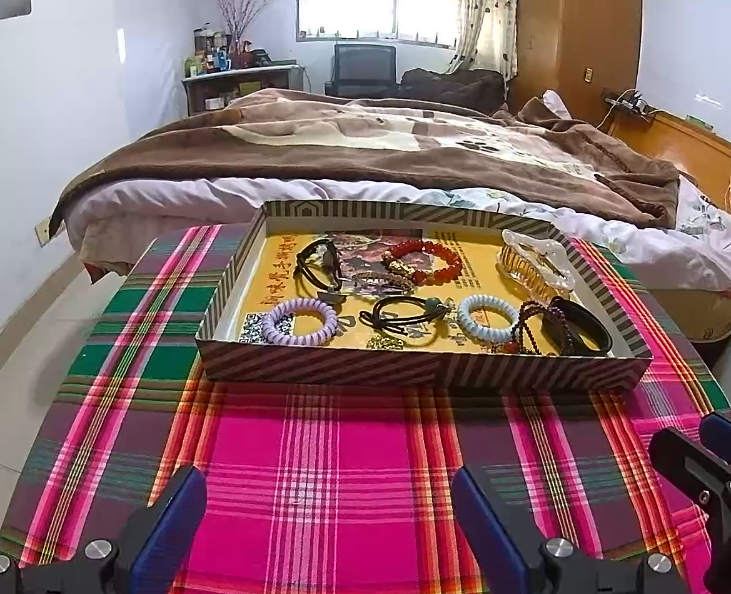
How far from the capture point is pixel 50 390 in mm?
797

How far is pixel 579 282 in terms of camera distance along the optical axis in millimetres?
347

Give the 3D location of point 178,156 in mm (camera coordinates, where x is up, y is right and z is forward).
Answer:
(327, -396, 736)

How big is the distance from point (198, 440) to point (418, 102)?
1975 mm

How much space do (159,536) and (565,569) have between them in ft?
0.30

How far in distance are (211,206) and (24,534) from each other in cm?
62.1

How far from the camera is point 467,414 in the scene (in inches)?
8.88

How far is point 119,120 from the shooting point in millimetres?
1508

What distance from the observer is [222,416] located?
8.30 inches

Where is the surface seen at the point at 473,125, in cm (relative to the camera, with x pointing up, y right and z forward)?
(79.3, 49.5, 158.2)

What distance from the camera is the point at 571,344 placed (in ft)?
0.87

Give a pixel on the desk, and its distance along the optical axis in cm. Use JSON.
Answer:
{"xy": [336, 491], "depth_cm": 17.8}

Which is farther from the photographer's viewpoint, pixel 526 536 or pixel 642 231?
pixel 642 231

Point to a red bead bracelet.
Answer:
(423, 261)

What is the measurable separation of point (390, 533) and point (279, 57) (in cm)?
301.1

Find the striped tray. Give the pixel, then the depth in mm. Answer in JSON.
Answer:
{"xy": [416, 369], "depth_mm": 226}

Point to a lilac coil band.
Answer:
(305, 321)

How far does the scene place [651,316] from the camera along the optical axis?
0.34m

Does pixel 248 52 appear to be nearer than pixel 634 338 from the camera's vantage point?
No

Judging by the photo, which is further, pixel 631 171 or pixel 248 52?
pixel 248 52

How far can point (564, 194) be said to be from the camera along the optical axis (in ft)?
2.80
